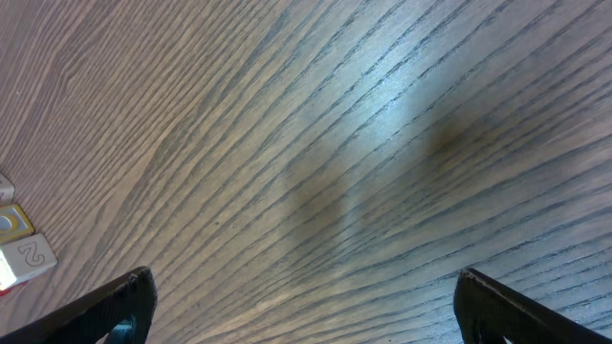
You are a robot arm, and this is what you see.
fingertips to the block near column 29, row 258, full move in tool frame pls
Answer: left: 22.4 centimetres; down: 9.8 centimetres; forward: 12.4 centimetres
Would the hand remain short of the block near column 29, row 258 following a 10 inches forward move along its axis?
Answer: no
